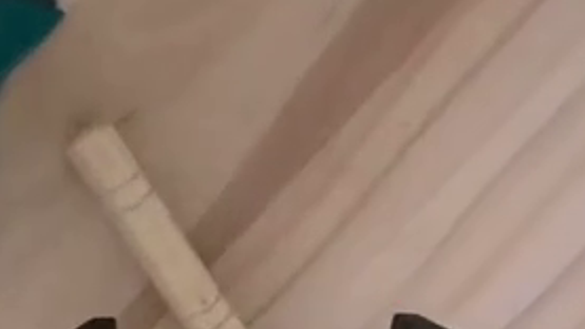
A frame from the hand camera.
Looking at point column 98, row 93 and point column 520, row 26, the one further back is point column 520, row 26.
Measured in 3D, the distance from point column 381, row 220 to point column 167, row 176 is 3.2 inches.
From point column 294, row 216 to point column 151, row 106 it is 2.6 inches.
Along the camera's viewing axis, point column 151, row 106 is 8.6 inches out.
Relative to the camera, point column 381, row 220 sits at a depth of 10.2 inches.
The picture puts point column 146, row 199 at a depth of 8.4 inches.
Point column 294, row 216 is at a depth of 9.7 inches.
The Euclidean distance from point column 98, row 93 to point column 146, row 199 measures 1.4 inches.
